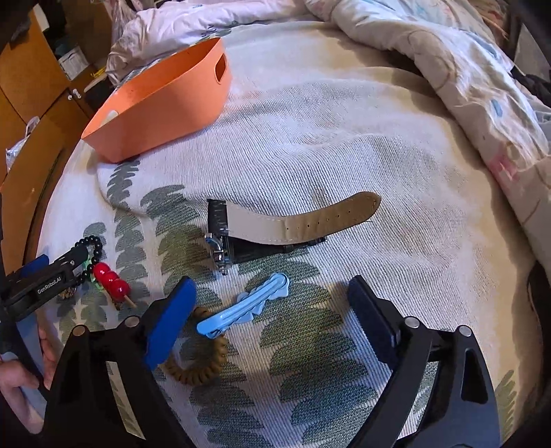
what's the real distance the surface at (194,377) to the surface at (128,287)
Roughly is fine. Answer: Around 4 inches
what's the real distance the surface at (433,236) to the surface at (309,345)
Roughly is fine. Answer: Around 4 inches
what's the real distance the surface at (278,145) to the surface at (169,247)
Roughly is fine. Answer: Around 5 inches
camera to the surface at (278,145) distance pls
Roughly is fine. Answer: Around 7 inches
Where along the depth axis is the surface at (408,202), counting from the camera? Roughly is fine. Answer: Around 5 inches
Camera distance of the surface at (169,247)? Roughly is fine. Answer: Around 6 inches
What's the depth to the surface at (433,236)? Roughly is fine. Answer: Around 5 inches
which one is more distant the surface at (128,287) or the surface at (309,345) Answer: The surface at (128,287)
